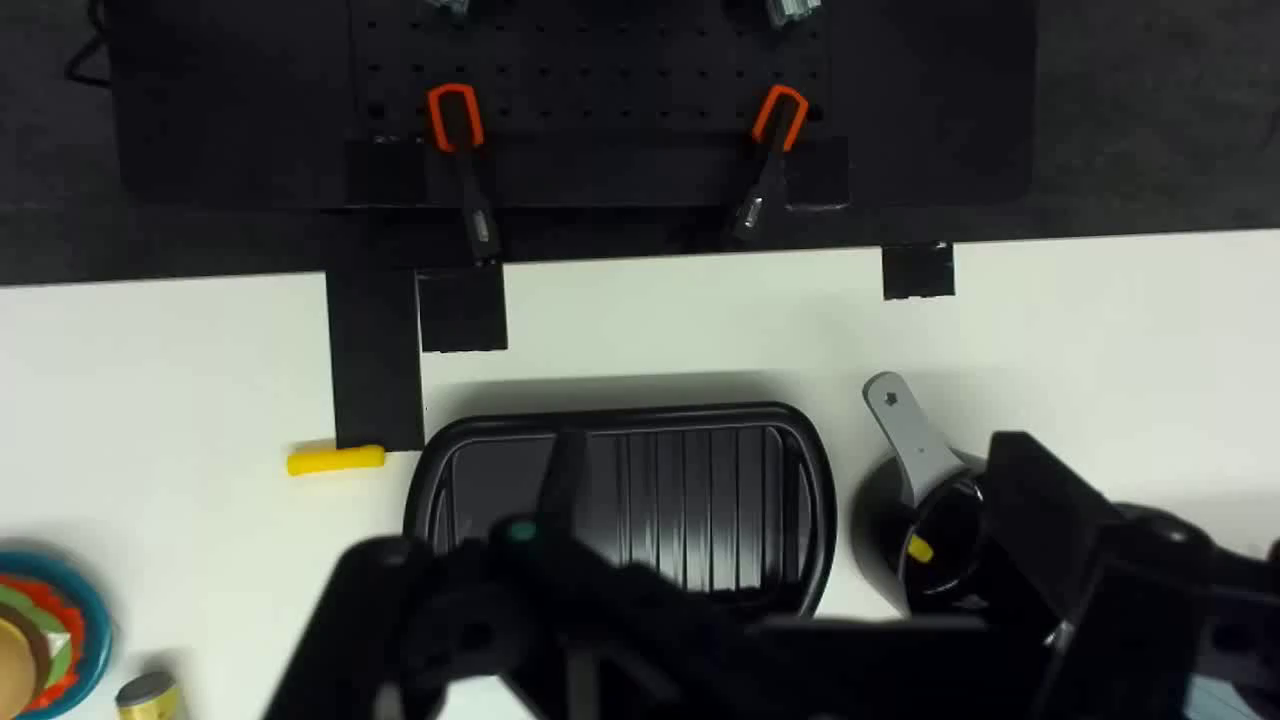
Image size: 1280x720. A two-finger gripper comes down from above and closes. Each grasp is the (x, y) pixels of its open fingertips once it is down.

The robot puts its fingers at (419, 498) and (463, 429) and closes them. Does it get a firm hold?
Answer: No

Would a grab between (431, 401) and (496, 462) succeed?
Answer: Yes

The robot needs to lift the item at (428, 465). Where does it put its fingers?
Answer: [[427, 416], [479, 459]]

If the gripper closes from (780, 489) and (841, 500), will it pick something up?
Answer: No

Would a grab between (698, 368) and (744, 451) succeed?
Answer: Yes

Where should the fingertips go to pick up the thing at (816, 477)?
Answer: [[738, 439], [775, 383]]

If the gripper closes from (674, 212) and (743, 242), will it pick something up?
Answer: No

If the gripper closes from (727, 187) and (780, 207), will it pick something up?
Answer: Yes

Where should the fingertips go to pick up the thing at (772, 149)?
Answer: [[739, 163], [789, 181]]

